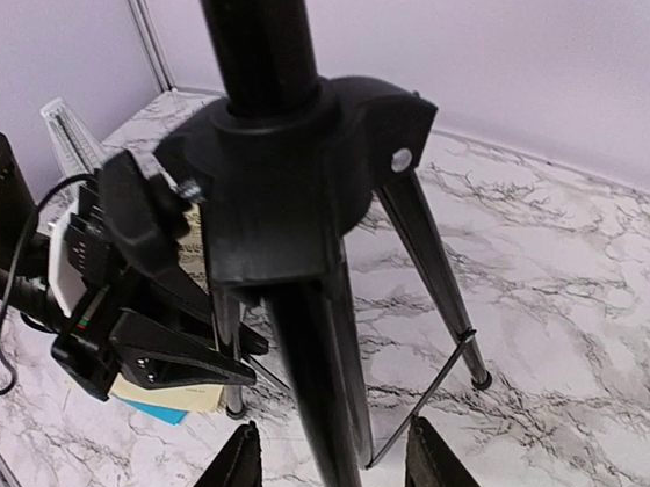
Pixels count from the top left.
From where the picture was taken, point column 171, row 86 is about 87.8 centimetres away.
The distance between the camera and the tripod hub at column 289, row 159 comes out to 6.8 centimetres.
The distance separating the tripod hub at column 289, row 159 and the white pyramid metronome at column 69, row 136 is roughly 53.0 centimetres.
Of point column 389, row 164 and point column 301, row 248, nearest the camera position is point column 301, row 248.
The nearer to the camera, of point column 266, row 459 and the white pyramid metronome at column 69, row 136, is point column 266, row 459.
